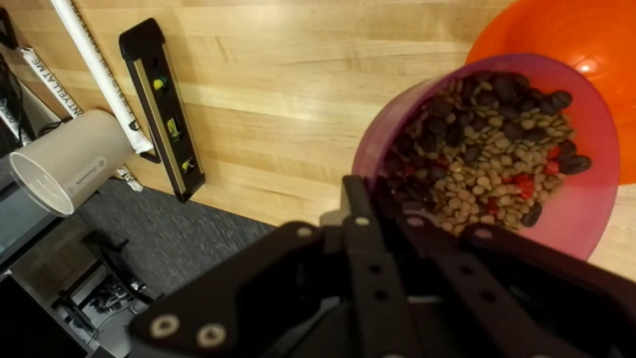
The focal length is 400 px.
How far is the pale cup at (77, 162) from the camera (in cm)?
50.3
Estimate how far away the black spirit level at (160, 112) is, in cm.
45.3
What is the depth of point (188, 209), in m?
3.079
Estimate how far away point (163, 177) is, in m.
0.595
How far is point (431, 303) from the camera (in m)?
0.094
